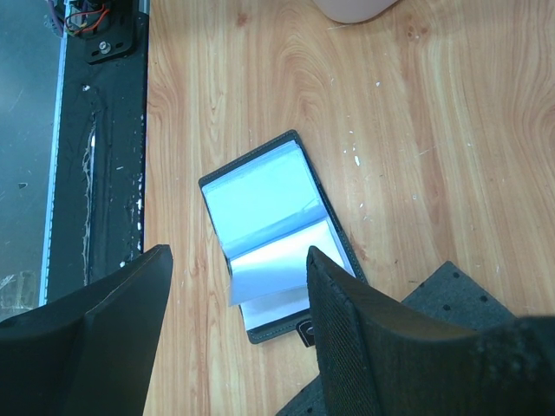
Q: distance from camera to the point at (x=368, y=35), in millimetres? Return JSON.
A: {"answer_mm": 339}
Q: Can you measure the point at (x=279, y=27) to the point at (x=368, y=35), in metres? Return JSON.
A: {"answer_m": 0.088}
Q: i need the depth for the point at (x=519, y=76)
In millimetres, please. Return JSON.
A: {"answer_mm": 295}
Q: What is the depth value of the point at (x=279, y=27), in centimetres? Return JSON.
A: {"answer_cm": 36.8}
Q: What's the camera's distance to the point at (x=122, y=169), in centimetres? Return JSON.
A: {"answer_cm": 38.9}
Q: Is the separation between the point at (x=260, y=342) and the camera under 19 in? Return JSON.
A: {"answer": true}
